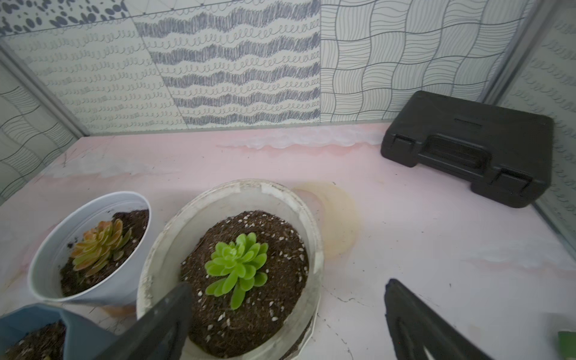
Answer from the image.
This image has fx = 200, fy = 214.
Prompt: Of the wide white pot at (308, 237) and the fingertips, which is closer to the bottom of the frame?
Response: The fingertips are closer to the bottom edge than the wide white pot at (308, 237).

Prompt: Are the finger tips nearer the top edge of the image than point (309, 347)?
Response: Yes.

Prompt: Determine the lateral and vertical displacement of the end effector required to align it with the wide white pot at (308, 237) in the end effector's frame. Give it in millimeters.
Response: The sideways and vertical offset from the gripper's axis to the wide white pot at (308, 237) is 21 mm right and 49 mm down.

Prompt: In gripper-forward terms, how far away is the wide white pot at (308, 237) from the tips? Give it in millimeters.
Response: Around 88 mm forward.

